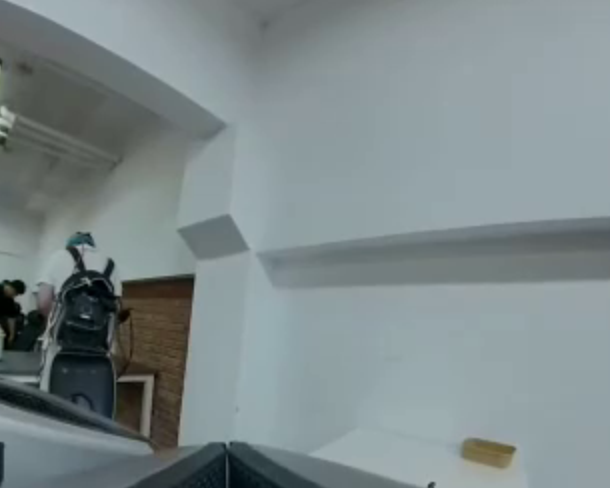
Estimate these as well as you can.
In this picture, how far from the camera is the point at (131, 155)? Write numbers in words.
One hundred twelve inches
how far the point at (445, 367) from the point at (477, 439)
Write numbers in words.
Eleven inches
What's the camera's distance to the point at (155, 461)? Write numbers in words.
Three inches
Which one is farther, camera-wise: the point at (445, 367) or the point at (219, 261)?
The point at (219, 261)
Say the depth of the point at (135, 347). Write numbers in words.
Eighty-two inches
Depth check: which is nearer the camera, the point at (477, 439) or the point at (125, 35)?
The point at (477, 439)
